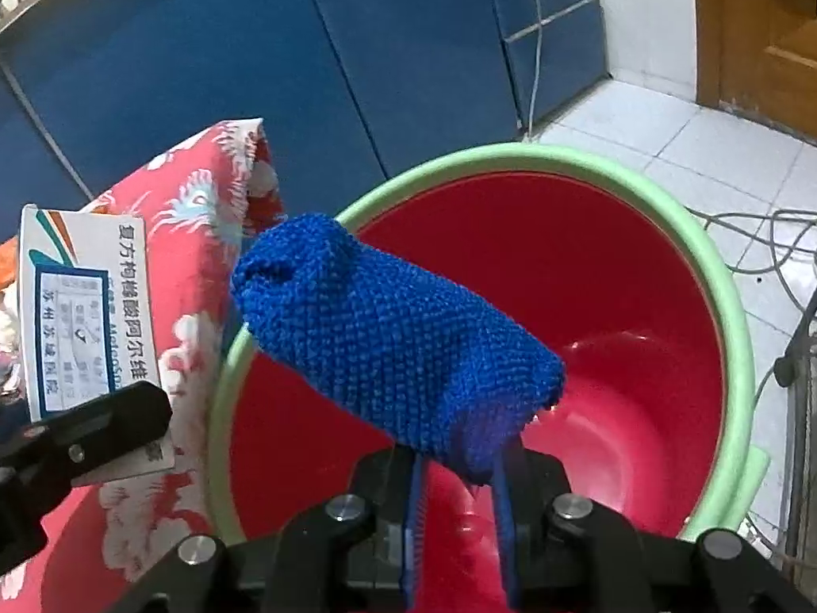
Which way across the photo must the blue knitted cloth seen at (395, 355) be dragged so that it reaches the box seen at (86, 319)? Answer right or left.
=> Left.
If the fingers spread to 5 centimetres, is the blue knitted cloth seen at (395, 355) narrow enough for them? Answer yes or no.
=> Yes.
